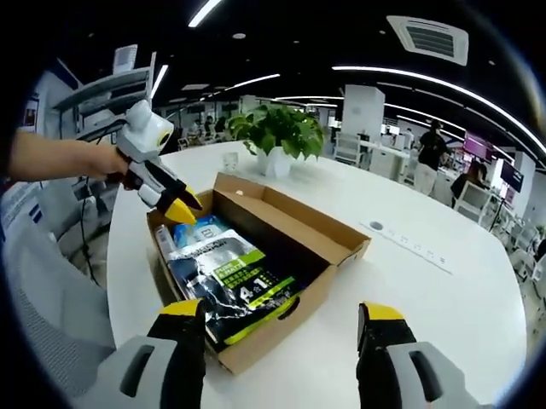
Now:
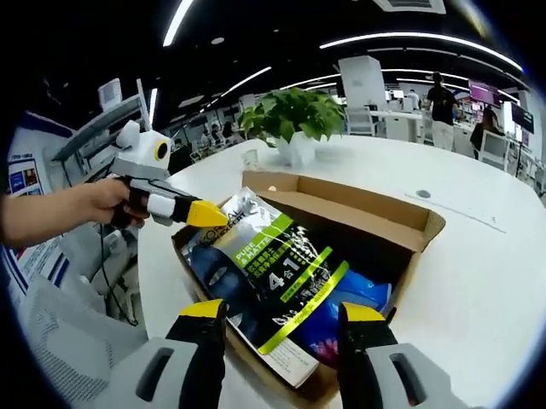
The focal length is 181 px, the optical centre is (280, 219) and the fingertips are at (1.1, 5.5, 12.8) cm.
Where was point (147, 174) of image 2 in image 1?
[145, 158]
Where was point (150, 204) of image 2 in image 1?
[141, 191]
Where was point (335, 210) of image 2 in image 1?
[285, 221]
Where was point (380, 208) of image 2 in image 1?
[325, 228]
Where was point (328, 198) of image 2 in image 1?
[285, 211]
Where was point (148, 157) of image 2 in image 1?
[151, 145]
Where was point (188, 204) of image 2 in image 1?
[170, 201]
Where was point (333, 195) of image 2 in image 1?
[289, 209]
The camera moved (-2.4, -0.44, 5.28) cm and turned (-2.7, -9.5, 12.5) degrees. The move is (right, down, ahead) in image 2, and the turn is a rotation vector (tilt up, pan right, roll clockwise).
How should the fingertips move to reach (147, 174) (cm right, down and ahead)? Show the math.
Same point in image 1: (145, 158)
Lens distortion: too large to triangulate
Depth by eye ≈ 17.7 cm
Right of the camera ≈ -16.9 cm
Down from the camera ≈ -5.7 cm
Offset = (right, down, depth) − fingertips = (-16.9, -5.7, 17.7) − (1.1, 5.5, 12.8) = (-18.0, -11.2, 4.9) cm
Between the fingers? no
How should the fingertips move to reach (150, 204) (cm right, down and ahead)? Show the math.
Same point in image 1: (141, 191)
Lens distortion: too large to triangulate
Depth by eye ≈ 15.9 cm
Right of the camera ≈ -14.2 cm
Down from the camera ≈ -1.5 cm
Offset = (right, down, depth) − fingertips = (-14.2, -1.5, 15.9) − (1.1, 5.5, 12.8) = (-15.3, -7.0, 3.1) cm
Between the fingers? no
